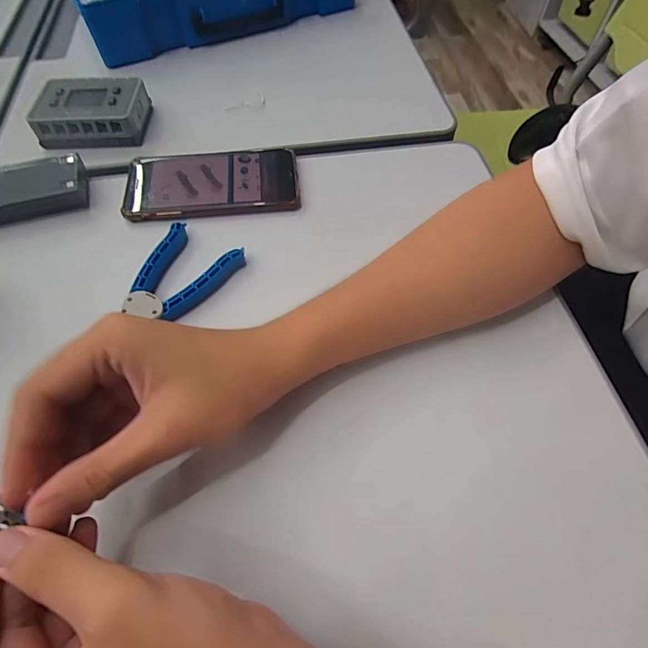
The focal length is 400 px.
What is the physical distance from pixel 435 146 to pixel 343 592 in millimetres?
404

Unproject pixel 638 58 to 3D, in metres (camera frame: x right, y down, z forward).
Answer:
(0.590, -0.498, 0.757)

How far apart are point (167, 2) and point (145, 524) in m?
0.560

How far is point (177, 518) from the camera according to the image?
24.0cm

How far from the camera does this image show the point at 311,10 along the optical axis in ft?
1.827

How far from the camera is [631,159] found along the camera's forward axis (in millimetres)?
238

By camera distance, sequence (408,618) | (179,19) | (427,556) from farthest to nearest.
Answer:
(179,19)
(427,556)
(408,618)

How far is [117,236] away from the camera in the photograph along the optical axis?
359mm

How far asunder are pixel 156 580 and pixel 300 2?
65.4cm

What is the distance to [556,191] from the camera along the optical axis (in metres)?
0.272

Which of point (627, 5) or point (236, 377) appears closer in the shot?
point (236, 377)

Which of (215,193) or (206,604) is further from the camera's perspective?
(215,193)

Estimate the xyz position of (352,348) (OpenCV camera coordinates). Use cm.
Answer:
(1.8, 1.6, 26.1)

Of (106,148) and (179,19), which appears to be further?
(179,19)

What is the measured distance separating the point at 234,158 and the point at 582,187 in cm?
29.6

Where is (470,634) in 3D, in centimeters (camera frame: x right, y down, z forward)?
(7.9, 16.8, 21.9)

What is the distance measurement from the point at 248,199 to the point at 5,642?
323 mm

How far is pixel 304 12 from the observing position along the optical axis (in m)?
0.553

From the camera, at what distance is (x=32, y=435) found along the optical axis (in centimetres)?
18.6

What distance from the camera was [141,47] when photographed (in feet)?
1.629

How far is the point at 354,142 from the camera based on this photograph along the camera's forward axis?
0.417 meters

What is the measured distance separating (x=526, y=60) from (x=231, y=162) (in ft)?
5.900

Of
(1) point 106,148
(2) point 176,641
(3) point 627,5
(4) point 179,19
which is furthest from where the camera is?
(3) point 627,5
